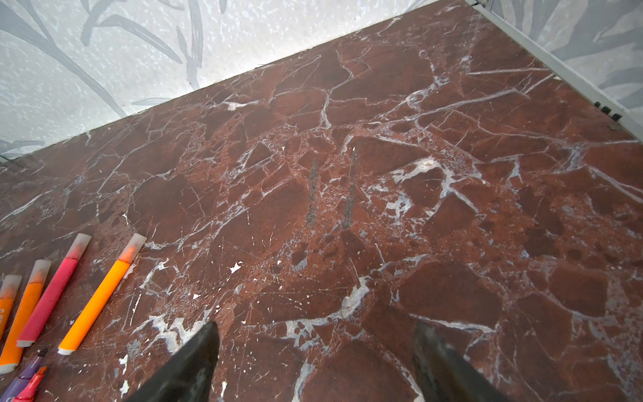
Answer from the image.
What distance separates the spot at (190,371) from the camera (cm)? That's 7.2 cm.
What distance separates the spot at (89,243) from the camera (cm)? That's 33.6 cm.
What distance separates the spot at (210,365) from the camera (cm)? That's 8.5 cm.
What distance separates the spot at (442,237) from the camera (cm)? That's 20.9 cm.
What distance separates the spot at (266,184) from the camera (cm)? That's 30.0 cm.
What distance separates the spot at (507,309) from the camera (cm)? That's 17.2 cm.
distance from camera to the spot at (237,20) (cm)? 43.7 cm from the camera.
